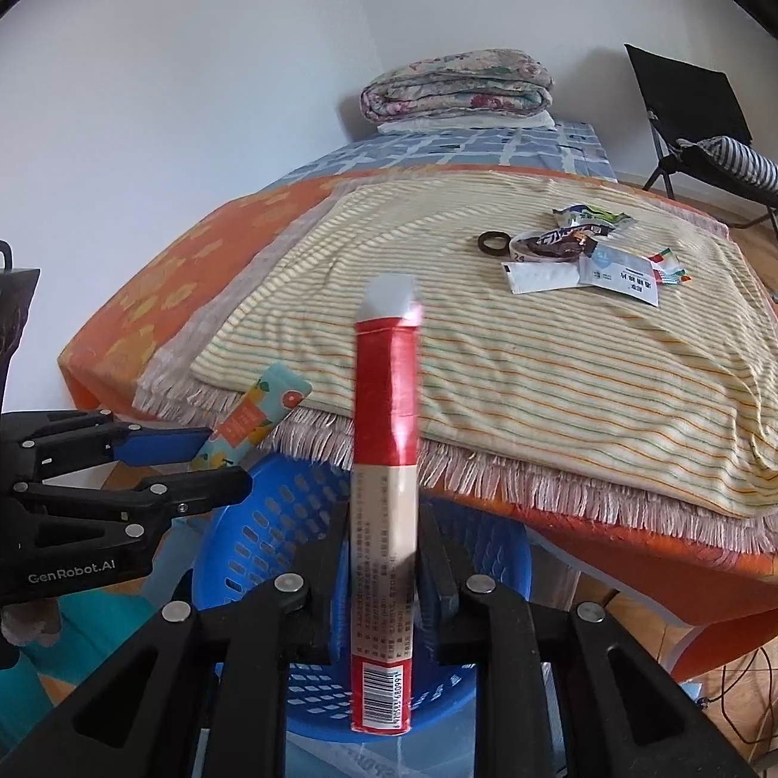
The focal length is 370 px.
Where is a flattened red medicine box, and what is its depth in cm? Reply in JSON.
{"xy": [385, 479], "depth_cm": 9.4}
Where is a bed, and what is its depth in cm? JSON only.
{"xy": [164, 300], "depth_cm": 50.0}
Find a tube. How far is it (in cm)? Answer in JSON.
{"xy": [254, 422], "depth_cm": 17.4}
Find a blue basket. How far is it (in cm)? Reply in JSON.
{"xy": [266, 527], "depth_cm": 33.3}
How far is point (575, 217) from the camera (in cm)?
31.2
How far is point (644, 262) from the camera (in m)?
0.256
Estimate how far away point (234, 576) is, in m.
0.288
